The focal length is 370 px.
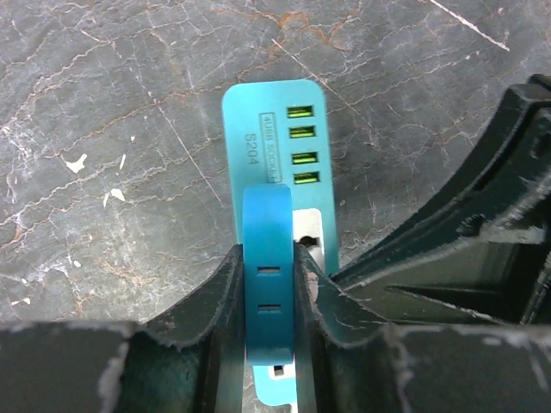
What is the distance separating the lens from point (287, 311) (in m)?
0.119

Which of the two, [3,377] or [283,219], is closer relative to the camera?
[3,377]

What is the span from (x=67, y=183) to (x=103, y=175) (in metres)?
0.018

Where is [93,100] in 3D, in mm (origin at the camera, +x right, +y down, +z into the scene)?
(-93, -54, 189)

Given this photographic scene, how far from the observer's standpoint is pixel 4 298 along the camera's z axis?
18.9cm

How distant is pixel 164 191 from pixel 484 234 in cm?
15.0

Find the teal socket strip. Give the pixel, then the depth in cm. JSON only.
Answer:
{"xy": [275, 120], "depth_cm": 17.4}

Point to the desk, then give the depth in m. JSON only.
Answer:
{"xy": [33, 129], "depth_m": 0.185}

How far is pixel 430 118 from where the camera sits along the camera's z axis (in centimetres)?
21.8

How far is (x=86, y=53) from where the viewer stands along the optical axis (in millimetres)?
186

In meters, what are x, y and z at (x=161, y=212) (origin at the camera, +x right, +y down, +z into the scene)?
(-0.061, 0.003, 0.198)

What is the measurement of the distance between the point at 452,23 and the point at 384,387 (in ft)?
0.786

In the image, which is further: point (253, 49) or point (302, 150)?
point (253, 49)

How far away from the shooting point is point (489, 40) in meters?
0.220

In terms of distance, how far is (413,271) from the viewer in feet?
0.477

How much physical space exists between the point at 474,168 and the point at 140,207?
15.8cm

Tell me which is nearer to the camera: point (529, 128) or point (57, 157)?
point (529, 128)

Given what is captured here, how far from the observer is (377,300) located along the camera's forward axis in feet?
0.519

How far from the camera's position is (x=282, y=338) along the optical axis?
0.393 ft
